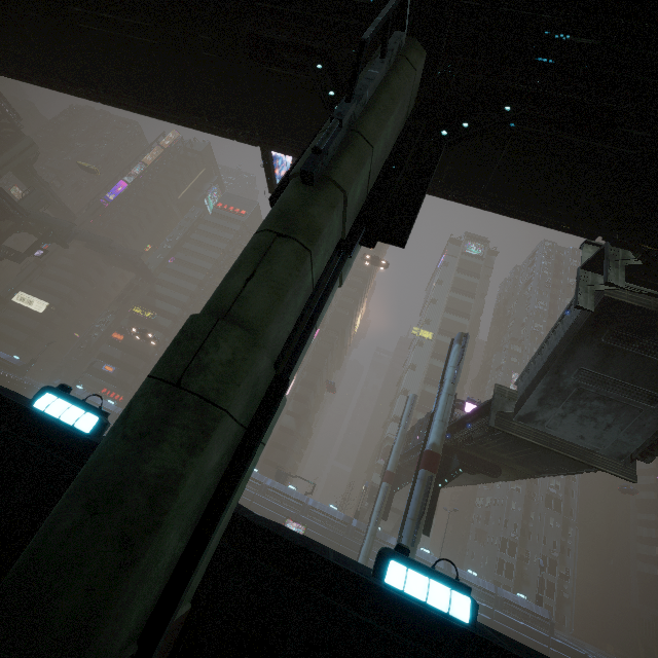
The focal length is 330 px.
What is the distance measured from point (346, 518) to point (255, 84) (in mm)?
44623

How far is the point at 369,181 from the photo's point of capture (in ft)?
15.2

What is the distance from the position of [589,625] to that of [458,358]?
243 feet

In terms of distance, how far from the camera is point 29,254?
45594 millimetres

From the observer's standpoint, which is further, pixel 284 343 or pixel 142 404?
pixel 284 343

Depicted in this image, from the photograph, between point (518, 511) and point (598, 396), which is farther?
point (518, 511)

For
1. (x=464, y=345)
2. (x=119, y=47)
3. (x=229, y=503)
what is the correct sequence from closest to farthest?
(x=229, y=503) → (x=119, y=47) → (x=464, y=345)

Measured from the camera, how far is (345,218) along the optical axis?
4.12 m

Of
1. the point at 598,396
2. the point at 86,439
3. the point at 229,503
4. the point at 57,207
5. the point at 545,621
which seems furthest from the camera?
the point at 57,207

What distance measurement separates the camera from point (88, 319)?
76562 mm

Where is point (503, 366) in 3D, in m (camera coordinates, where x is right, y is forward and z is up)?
(35.75, 67.50, -7.70)

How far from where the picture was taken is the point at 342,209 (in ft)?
13.1

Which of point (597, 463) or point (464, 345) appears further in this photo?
point (464, 345)

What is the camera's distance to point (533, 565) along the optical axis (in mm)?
50969

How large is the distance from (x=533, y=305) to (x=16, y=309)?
4336 inches

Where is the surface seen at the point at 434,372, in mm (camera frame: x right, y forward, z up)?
(21561, 67312, -8940)

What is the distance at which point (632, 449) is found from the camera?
12.5 meters

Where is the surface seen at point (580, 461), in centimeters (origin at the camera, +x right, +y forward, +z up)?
(981, 1284, -516)

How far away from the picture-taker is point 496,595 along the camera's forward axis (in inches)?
1475

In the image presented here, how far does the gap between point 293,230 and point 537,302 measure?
8255 centimetres

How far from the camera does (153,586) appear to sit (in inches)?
98.3

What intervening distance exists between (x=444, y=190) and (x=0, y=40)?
15.6 meters

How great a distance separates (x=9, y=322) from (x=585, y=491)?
12294 cm
